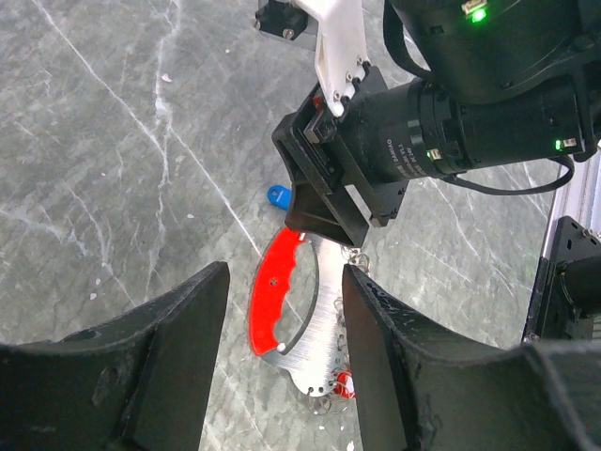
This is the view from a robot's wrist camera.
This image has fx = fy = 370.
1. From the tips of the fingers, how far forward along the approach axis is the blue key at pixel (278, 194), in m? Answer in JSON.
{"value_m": 0.161}
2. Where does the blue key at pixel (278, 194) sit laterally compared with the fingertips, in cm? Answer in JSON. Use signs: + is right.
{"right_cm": -2.3}
